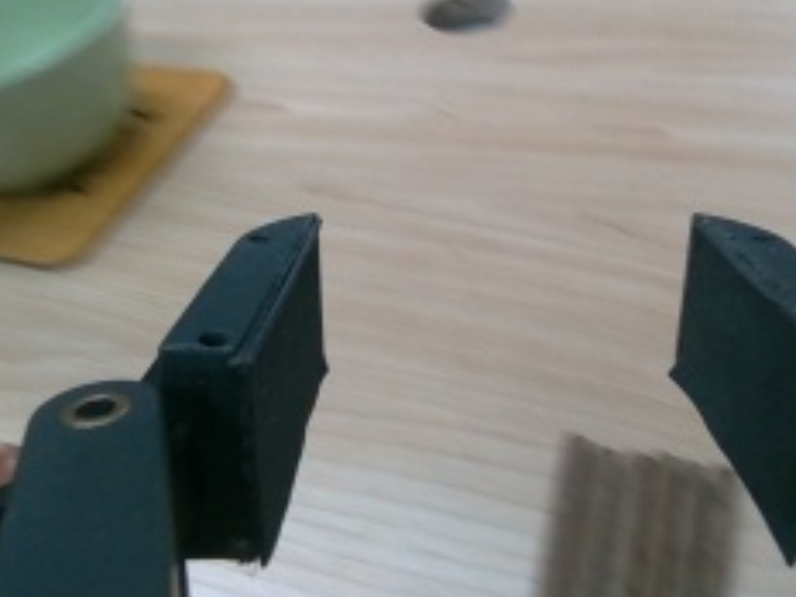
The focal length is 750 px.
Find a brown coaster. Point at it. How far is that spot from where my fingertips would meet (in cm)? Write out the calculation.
Where the fingertips would meet: at (499, 279), depth ≈ 11.2 cm
Brown coaster: at (636, 557), depth ≈ 18.5 cm
Forward = object depth - fingertip depth = 18.5 - 11.2 = 7.3 cm
Right of the fingertips ≈ 4.0 cm
Down from the fingertips ≈ 7.5 cm
Distance = √(forward² + right² + down²) = √(7.3² + 4.0² + 7.5²) = 11.2 cm
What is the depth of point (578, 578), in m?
0.185
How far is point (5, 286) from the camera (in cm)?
29.1
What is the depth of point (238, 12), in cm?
44.2
